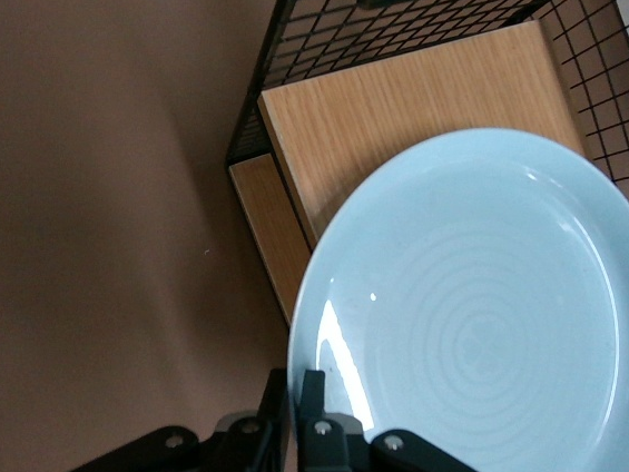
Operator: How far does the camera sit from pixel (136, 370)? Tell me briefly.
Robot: Roughly 29.6 cm from the viewpoint.
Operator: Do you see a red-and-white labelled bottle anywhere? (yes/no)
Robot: no
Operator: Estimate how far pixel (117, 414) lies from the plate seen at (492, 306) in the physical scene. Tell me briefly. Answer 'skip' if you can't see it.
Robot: Approximately 25.5 cm.
